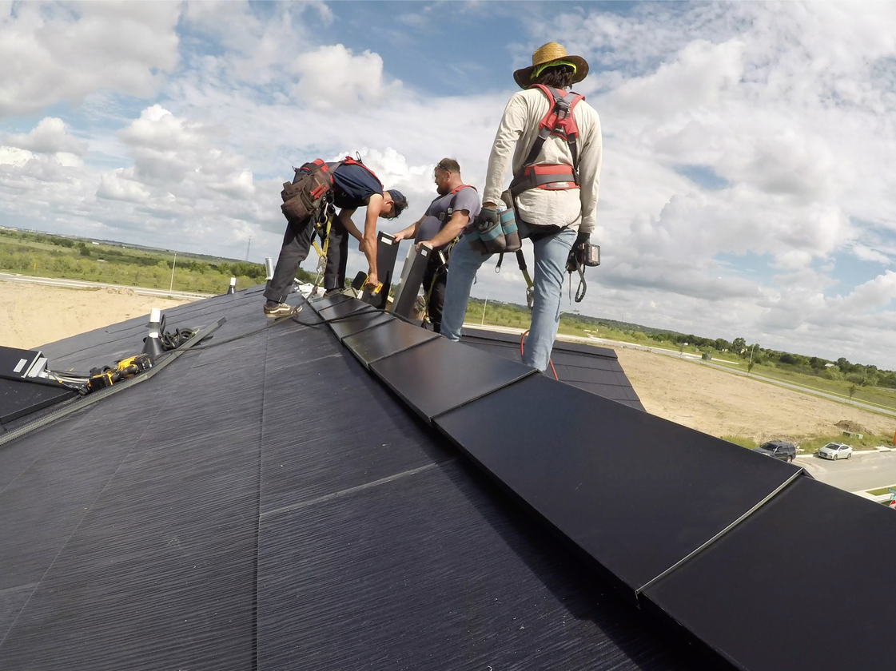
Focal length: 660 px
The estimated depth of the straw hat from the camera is 336 centimeters.
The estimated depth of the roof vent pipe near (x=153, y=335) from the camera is 390 centimeters.
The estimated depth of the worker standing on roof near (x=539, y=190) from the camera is 333 centimeters.
